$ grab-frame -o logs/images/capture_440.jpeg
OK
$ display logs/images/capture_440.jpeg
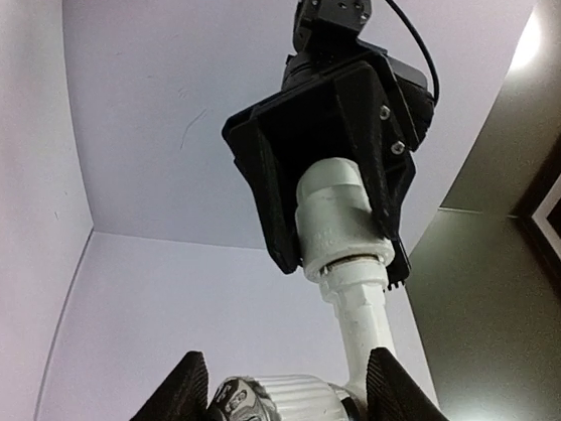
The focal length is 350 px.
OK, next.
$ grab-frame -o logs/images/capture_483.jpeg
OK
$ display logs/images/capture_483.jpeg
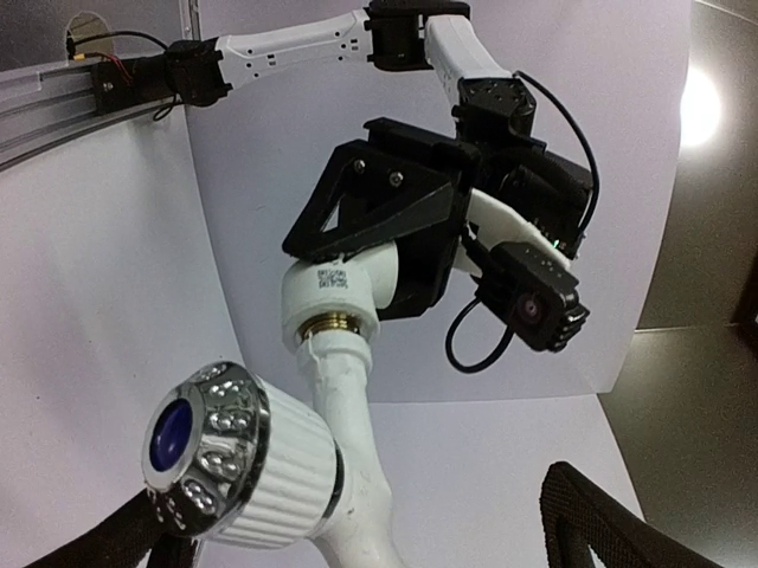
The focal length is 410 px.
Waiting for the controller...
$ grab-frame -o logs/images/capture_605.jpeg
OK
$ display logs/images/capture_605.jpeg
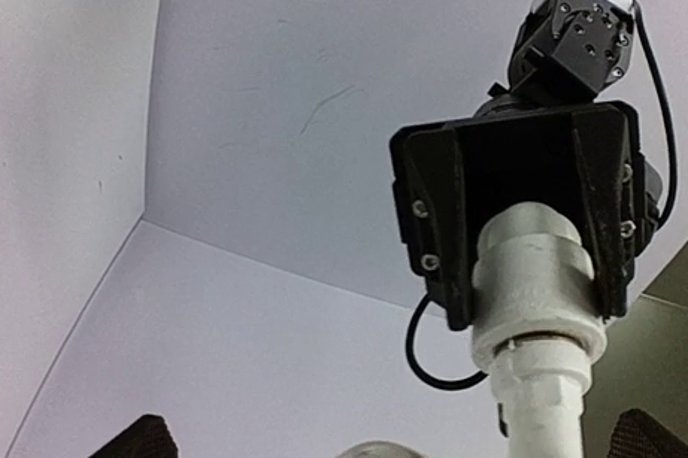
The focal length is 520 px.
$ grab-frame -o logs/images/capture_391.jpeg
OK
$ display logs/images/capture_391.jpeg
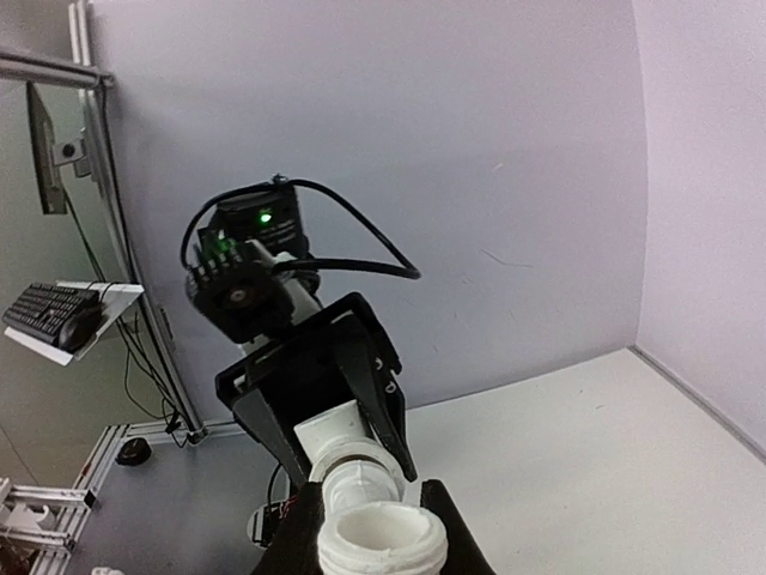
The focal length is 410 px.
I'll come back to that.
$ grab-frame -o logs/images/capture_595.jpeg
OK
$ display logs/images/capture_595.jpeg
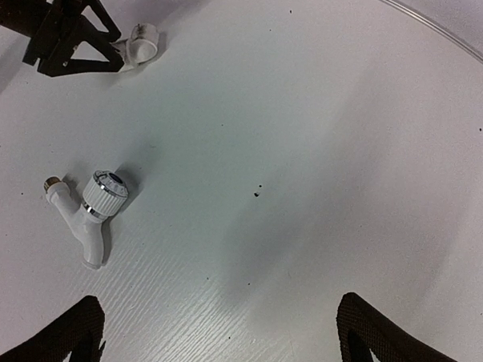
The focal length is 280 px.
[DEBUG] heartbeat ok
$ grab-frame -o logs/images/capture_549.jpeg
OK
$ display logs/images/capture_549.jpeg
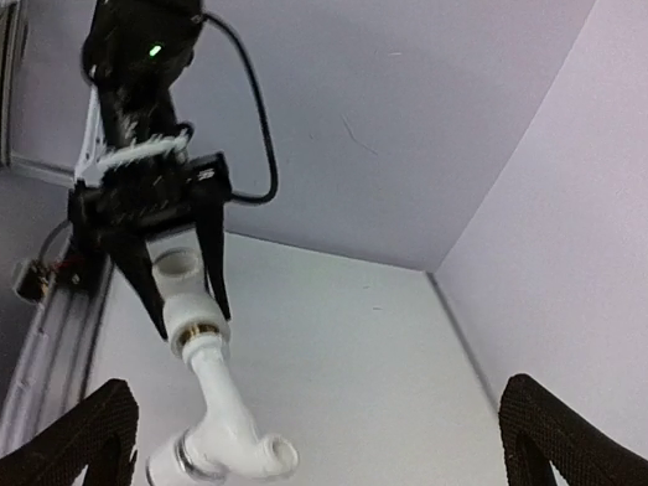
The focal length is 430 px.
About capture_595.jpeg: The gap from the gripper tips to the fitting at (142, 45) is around 11.1 inches.
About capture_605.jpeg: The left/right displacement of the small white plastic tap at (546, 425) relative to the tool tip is 1.3 inches right.
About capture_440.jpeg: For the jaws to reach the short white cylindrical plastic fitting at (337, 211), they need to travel 0.7 inches right, 0.8 inches up and 2.2 inches forward.
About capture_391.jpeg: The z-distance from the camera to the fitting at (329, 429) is 6.9 inches.
